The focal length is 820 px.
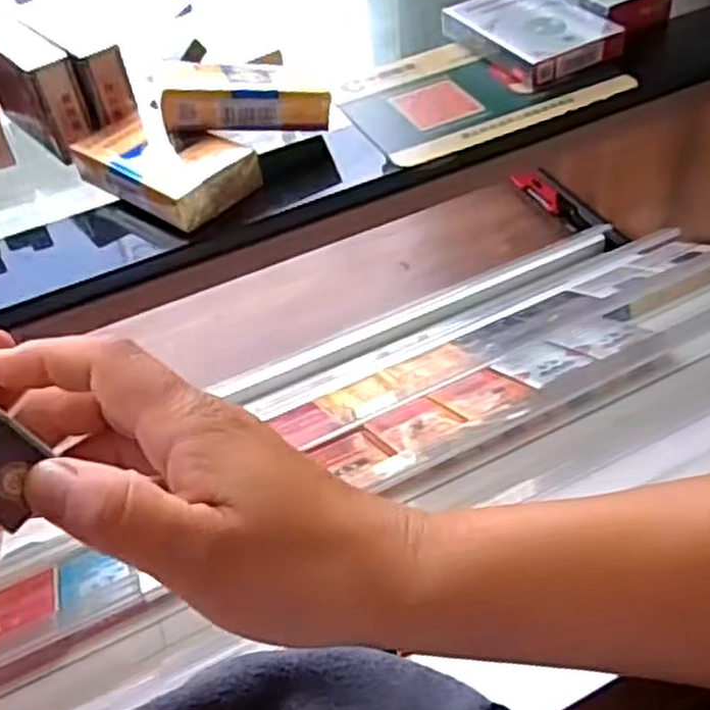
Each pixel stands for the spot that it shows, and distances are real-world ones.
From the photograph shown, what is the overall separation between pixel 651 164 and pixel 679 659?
2.211 ft

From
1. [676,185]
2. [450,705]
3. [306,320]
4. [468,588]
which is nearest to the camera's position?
[468,588]

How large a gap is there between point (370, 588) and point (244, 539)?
0.039 m

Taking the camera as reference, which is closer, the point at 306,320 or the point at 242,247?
the point at 242,247

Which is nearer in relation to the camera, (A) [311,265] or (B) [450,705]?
(B) [450,705]

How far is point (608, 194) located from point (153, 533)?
0.819 m

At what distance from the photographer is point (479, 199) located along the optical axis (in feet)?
3.473

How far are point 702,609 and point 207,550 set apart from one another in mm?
146

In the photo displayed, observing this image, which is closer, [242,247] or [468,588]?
[468,588]

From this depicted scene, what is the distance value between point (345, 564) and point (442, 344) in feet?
1.733

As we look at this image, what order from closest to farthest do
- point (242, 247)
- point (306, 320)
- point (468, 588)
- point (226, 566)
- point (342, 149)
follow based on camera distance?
1. point (226, 566)
2. point (468, 588)
3. point (242, 247)
4. point (342, 149)
5. point (306, 320)

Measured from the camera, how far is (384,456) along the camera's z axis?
55.5cm

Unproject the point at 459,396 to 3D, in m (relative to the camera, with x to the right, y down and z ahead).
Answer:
(0.076, 0.030, 0.584)

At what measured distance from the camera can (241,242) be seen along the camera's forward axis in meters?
0.425

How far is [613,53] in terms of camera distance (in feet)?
1.628

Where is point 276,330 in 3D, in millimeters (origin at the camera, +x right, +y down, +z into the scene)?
(-92, -29, 982)

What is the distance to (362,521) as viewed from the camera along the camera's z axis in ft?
0.762

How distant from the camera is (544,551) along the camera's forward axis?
0.778 ft

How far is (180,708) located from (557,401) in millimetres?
354

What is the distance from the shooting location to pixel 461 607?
23.4 cm

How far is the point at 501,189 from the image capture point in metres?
1.066

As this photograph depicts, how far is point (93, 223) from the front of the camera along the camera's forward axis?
514mm

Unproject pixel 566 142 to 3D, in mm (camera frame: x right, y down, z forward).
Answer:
(245, -244, 939)
